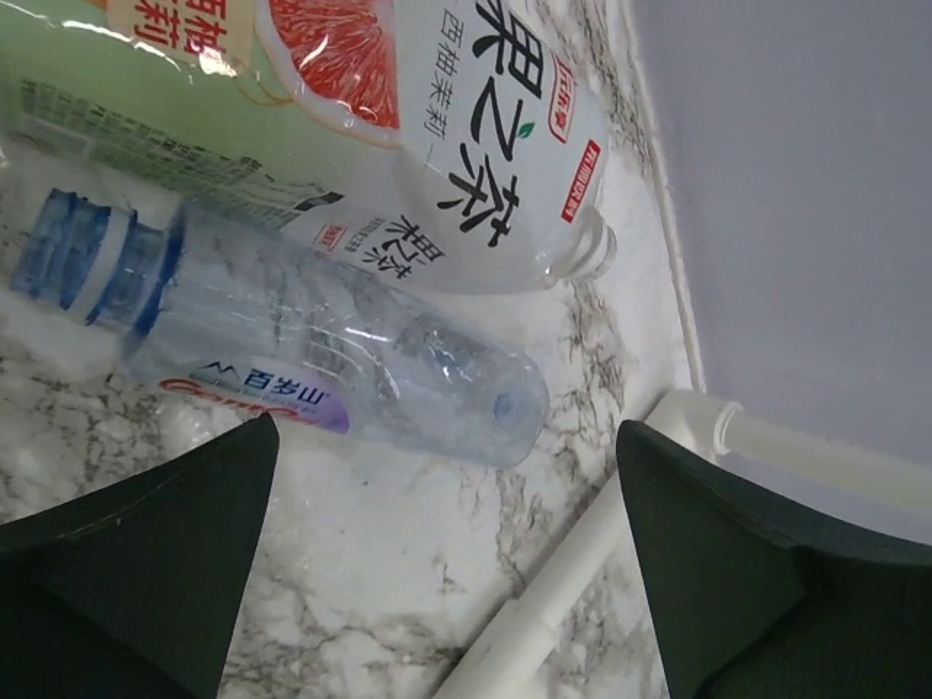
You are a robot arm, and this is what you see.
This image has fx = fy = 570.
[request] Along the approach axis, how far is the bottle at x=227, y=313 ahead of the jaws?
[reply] 0.058 metres
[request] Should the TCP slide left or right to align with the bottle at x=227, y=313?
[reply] left
